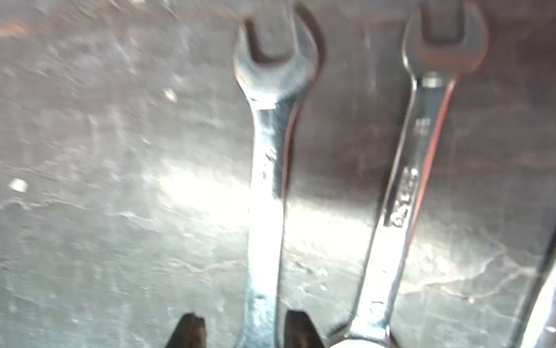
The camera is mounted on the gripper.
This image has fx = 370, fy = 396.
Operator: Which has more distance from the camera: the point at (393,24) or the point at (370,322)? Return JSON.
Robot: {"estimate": "point at (370,322)"}
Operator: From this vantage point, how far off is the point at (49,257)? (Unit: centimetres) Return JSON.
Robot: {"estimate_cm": 19.1}
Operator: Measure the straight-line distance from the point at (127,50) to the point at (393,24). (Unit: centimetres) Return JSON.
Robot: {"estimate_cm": 11.1}
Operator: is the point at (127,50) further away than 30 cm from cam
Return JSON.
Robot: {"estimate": false}
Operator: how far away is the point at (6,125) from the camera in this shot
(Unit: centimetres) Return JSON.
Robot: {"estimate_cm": 17.4}
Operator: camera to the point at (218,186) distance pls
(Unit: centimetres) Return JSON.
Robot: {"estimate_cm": 16.2}
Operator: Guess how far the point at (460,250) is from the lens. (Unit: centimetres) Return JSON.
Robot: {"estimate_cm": 15.2}
